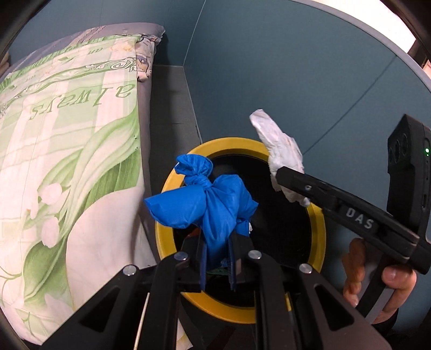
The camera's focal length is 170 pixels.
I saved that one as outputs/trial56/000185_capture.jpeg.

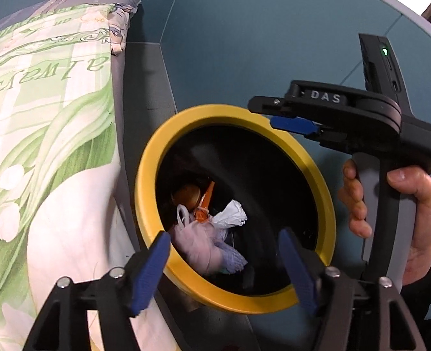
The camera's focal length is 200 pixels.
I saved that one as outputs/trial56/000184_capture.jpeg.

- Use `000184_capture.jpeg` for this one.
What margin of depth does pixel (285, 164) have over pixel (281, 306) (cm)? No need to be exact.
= 17
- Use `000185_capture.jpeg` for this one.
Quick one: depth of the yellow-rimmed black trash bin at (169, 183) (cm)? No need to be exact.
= 19
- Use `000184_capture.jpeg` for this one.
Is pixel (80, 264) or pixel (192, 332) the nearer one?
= pixel (80, 264)
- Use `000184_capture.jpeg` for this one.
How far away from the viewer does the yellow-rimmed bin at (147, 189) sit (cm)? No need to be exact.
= 17
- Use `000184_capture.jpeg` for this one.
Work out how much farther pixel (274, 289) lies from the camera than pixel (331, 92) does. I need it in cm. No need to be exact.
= 9
